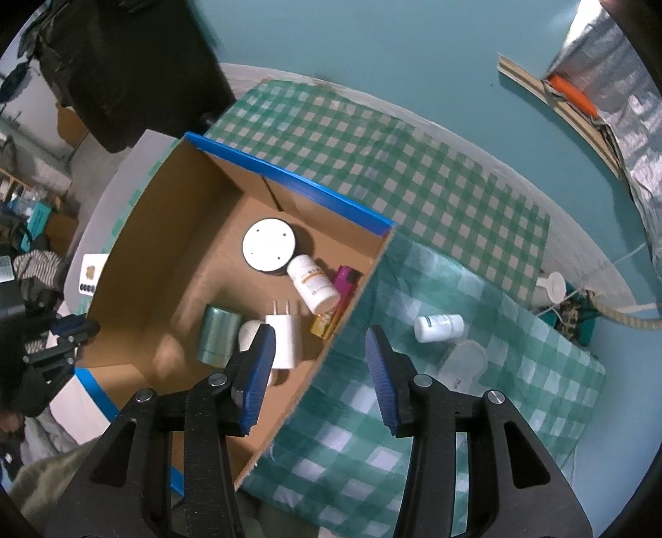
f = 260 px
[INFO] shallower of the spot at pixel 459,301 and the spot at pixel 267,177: The spot at pixel 267,177
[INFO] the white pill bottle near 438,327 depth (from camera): 0.232 meters
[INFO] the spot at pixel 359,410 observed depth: 0.247 meters
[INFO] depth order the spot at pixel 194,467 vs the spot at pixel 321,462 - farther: The spot at pixel 321,462
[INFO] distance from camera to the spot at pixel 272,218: 0.268 meters
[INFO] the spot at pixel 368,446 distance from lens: 0.236 meters
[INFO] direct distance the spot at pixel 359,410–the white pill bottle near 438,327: 0.124 meters
